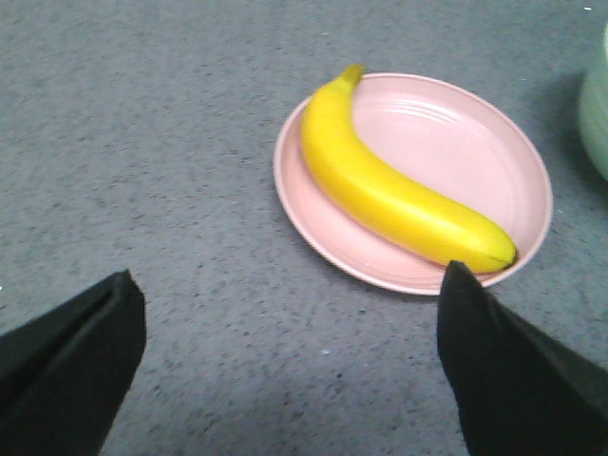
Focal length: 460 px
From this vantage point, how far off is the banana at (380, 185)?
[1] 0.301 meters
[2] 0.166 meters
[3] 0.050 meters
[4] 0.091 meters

1

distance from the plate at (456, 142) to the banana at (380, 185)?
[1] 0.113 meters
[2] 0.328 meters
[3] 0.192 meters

1

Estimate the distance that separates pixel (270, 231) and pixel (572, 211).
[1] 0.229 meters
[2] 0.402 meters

1

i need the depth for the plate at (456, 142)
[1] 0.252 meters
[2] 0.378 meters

2

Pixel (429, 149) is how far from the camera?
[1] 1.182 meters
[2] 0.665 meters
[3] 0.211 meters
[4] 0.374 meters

4

